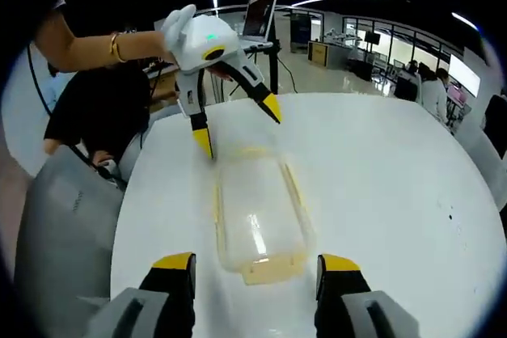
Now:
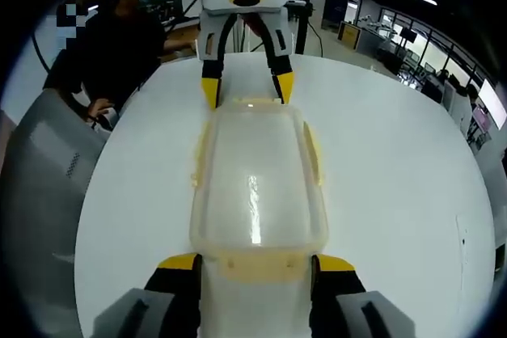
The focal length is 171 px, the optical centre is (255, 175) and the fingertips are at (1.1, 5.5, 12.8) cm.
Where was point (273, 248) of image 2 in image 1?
[276, 254]
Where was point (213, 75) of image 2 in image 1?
[201, 126]
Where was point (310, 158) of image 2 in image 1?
[293, 190]
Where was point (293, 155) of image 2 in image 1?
[282, 189]
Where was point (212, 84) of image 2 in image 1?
[202, 134]
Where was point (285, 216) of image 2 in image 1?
[282, 231]
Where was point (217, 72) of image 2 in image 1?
[203, 123]
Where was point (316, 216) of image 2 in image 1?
[304, 228]
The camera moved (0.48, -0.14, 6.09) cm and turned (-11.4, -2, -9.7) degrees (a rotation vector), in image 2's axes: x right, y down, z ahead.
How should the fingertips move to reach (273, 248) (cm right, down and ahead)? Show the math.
Match in image 1: (276, 254)
Lens distortion: too large to triangulate
Estimated depth ≈ 12.6 cm
Right of the camera ≈ 1.4 cm
Down from the camera ≈ 5.8 cm
Offset = (right, down, depth) - fingertips = (1.4, 5.8, 12.6) - (1.1, 5.5, 12.8) = (0.3, 0.3, -0.2) cm
Between the fingers? yes
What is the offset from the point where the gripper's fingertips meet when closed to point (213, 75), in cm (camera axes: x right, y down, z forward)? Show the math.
Match in image 1: (201, 126)
Lens distortion: too large to triangulate
Estimated depth ≈ 17.0 cm
Right of the camera ≈ -4.8 cm
Down from the camera ≈ -11.6 cm
Offset = (right, down, depth) - fingertips = (-4.8, -11.6, 17.0) - (1.1, 5.5, 12.8) = (-5.9, -17.1, 4.2) cm
Between the fingers? no
